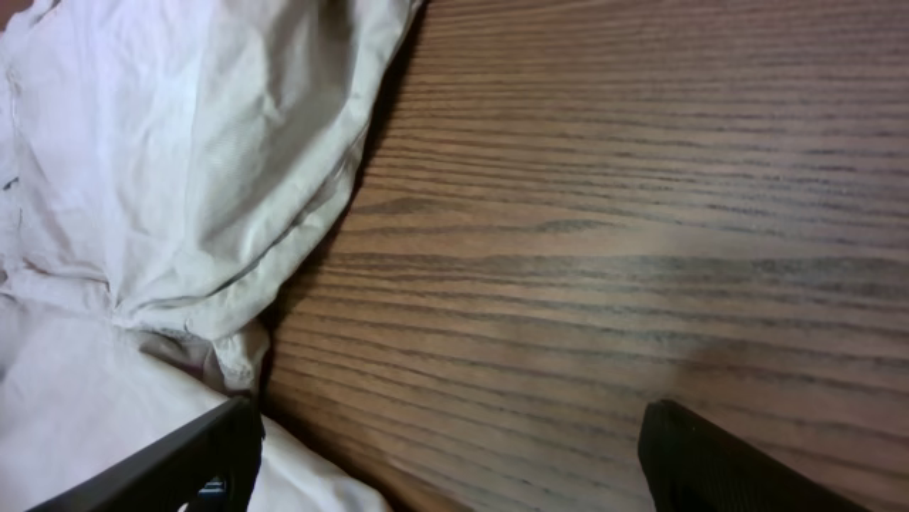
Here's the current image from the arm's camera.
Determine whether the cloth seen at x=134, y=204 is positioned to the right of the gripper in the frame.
no
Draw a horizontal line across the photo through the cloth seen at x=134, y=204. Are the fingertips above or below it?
below
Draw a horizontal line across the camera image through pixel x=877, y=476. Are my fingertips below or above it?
above
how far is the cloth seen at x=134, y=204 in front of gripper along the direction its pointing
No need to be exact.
approx. 19cm
